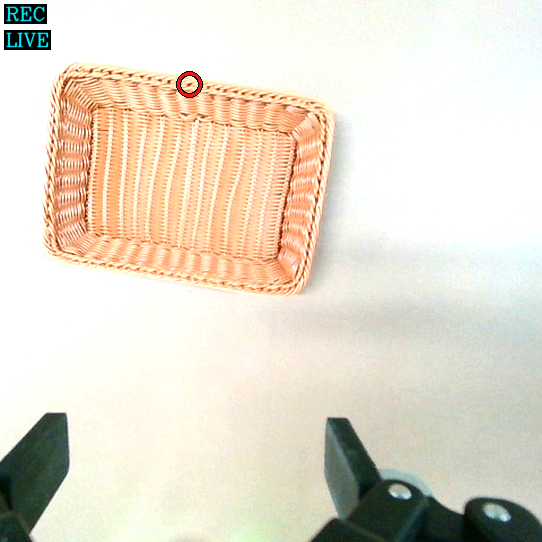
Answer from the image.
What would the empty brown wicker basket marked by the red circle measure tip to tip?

346 millimetres

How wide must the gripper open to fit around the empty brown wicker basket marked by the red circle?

245 millimetres

